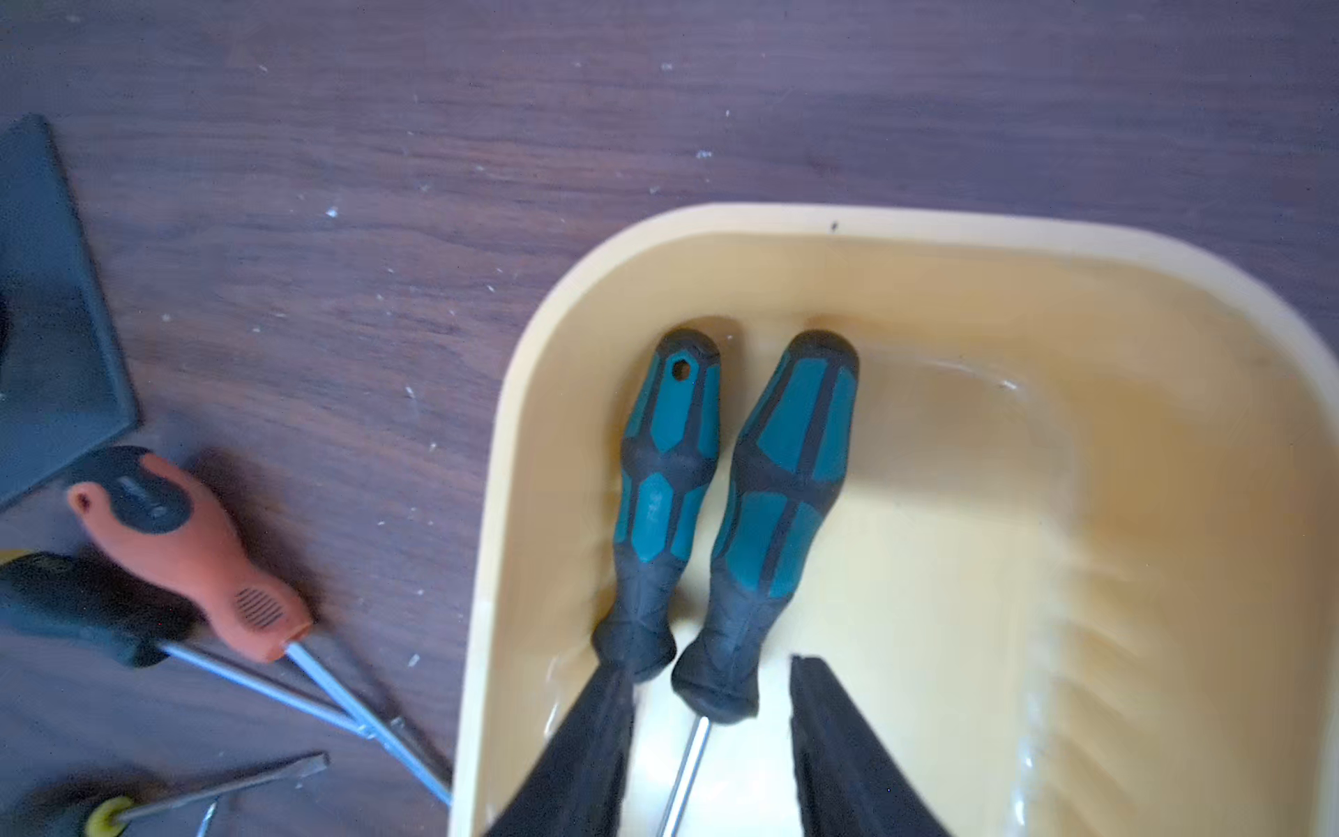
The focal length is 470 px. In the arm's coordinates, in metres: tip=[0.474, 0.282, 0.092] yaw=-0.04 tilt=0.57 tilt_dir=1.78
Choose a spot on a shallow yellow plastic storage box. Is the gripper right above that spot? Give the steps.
Shallow yellow plastic storage box: at (1062, 605)
Spot straight below the gripper: (731, 631)
Gap right in the picture ≈ 0.096 m
Gap up in the picture ≈ 0.005 m
Picture right, in the arm's axes = (cos(yaw), sin(yaw)) = (cos(-0.04), sin(-0.04)) = (0.999, -0.040)
Picture up, in the arm's axes = (-sin(yaw), cos(yaw)) = (0.040, 0.999)
Move = gap right × picture right + gap up × picture up = 0.096 × (0.999, -0.040) + 0.005 × (0.040, 0.999) = (0.096, 0.001) m
New position = tip + move = (0.474, 0.282) + (0.096, 0.001) = (0.570, 0.283) m
Distance to move = √(0.096² + 0.001²) = 0.096 m
Lined up (within 0.02 m)? 0.096 ≥ 0.02, so no
